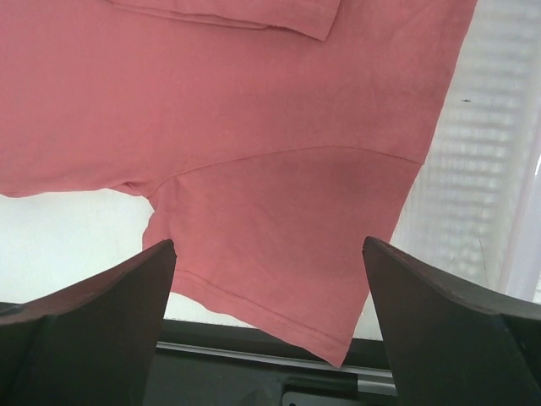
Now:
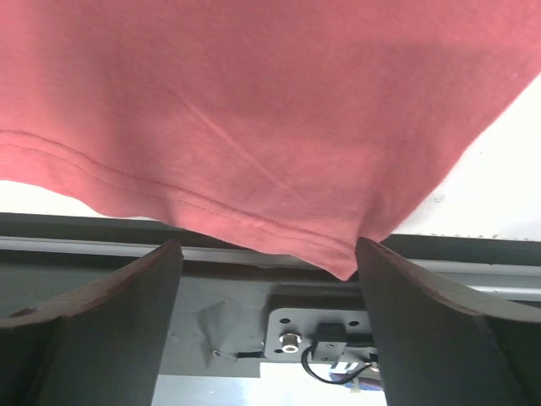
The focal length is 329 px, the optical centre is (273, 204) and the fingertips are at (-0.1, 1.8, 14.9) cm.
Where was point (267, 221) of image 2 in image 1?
[286, 318]
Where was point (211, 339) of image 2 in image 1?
out of view
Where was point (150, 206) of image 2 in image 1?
[231, 308]
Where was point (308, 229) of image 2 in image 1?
[309, 326]
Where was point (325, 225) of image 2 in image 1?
[318, 322]
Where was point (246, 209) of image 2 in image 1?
[275, 310]
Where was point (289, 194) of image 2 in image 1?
[296, 302]
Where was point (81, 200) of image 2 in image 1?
[201, 303]
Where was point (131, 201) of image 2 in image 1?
[223, 304]
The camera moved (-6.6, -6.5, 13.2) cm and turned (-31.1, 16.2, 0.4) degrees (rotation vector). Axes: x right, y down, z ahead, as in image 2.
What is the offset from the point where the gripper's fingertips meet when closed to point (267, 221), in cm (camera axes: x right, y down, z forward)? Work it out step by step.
In image 1: (286, 318)
Lens distortion: small
With the camera's turn undone = (286, 318) rotated by (31.1, -16.2, -0.4) degrees = (190, 134)
Shift in y = 134 − 221 = -87 px
Pixels from centre = 134 − 204 = -70 px
Depth = (focal length × move down − pixels from centre × move ahead) / shift = (329 × (-6.5) − (-70) × 13.2) / (-87) = (-2138.5 − (-924)) / (-87) = -1214.5 / (-87) = 14.0 cm
Right of the camera = (x − centre x) × depth / focal length = (267 − 273) × 14.0 / 329 = -0.3 cm
Down from the camera = (y − centre y) × depth / focal length = (221 − 204) × 14.0 / 329 = 0.7 cm
Offset = (right, down, depth) − fingertips = (-0.3, 0.7, 14.0) − (-0.1, 1.8, 14.9) = (-0.2, -1.1, -0.9) cm
Between the fingers? maybe
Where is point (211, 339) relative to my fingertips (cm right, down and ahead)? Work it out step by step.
In image 1: out of view, so can't triangulate
Estimated depth ≈ 21.9 cm
Right of the camera = (x − centre x) × depth / focal length = (211 − 273) × 21.9 / 329 = -4.1 cm
Down from the camera = (y − centre y) × depth / focal length = (339 − 204) × 21.9 / 329 = 9.0 cm
Offset = (right, down, depth) − fingertips = (-4.1, 9.0, 21.9) − (-0.1, 1.8, 14.9) = (-4.0, 7.2, 7.0) cm
Between the fingers? no
